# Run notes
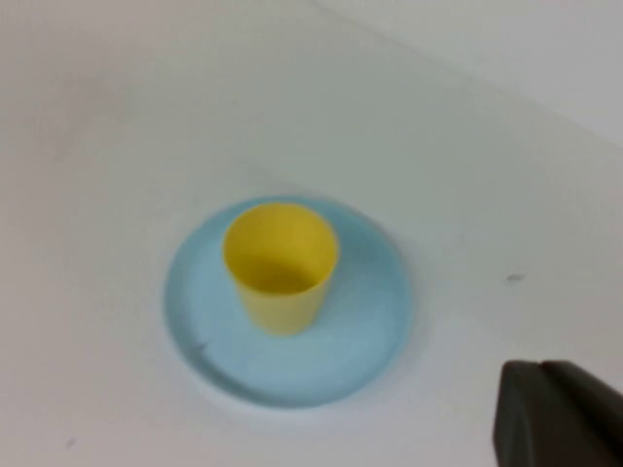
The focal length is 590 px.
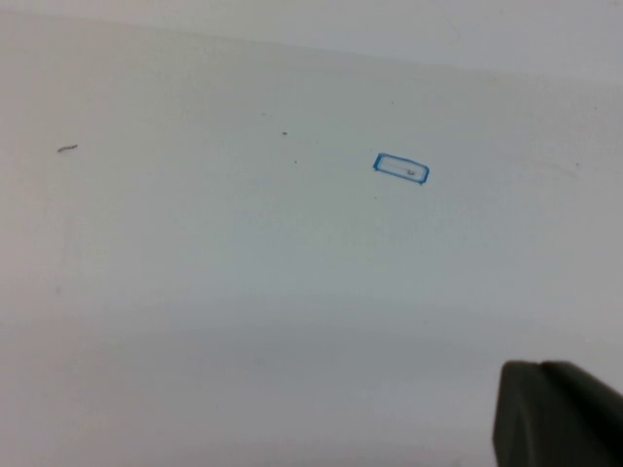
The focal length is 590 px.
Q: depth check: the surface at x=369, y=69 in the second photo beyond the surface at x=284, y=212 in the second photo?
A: yes
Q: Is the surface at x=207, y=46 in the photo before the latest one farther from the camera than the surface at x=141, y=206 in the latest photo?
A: yes
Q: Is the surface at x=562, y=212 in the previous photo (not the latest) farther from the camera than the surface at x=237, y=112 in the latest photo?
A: yes
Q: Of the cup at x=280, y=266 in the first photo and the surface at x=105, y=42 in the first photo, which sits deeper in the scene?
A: the surface at x=105, y=42 in the first photo
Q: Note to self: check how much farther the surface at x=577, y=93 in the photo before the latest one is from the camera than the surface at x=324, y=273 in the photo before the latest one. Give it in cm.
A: ~12.4 cm
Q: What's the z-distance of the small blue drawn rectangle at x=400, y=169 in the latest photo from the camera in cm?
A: ~42.0 cm
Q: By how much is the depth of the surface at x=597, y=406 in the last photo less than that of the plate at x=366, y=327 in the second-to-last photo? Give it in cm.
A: 35.4 cm
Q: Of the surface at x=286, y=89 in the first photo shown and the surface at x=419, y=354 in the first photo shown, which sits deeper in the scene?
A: the surface at x=286, y=89 in the first photo shown
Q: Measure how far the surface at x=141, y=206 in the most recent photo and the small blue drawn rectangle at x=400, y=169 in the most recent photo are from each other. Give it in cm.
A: ~18.2 cm
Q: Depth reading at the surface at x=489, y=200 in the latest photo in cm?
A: ~40.7 cm
